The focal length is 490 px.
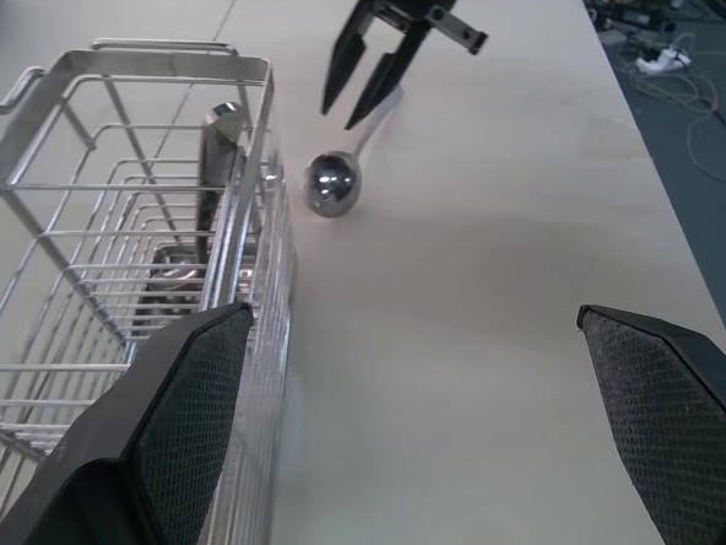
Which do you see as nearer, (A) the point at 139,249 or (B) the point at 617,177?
(A) the point at 139,249

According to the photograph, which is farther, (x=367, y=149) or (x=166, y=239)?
(x=367, y=149)

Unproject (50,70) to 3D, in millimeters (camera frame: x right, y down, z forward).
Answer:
(-117, -76, 184)

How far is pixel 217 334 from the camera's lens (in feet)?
0.277

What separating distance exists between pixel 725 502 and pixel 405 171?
0.316 meters

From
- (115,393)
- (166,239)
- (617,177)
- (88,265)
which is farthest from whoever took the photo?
(617,177)

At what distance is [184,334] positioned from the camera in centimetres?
7.8

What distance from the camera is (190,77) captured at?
0.197m

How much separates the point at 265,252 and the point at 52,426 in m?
0.100

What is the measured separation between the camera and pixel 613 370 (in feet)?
0.289

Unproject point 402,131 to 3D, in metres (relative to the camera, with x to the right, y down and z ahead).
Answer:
(0.031, -0.111, 0.385)

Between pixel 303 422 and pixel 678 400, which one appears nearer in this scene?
pixel 678 400

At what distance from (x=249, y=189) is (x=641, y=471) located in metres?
0.128

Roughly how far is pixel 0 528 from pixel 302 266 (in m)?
0.256

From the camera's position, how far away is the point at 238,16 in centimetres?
49.7

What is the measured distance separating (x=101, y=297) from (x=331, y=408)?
0.126 m

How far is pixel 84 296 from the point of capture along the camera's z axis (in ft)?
0.684

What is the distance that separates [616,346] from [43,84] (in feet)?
0.677

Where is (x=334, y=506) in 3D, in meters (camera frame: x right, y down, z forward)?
(-0.013, 0.108, 0.220)

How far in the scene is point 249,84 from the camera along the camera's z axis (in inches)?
7.77

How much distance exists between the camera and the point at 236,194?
0.145 metres

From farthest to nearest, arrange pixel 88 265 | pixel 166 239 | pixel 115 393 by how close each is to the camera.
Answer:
pixel 166 239, pixel 88 265, pixel 115 393

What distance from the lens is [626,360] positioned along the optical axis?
83mm
